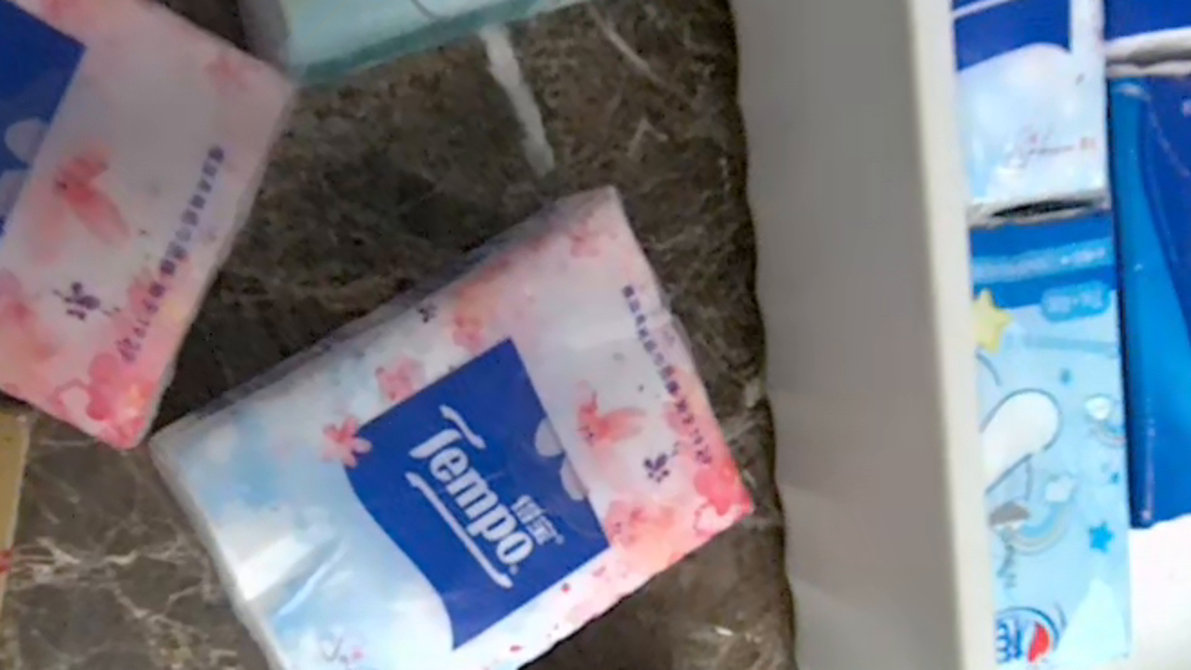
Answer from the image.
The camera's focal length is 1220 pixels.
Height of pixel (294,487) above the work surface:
2.9 cm
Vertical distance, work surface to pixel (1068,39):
3.5 cm
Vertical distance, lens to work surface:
19.2 cm
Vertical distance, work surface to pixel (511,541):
3.0 cm
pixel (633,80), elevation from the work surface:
0.0 cm
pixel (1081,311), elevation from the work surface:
3.4 cm
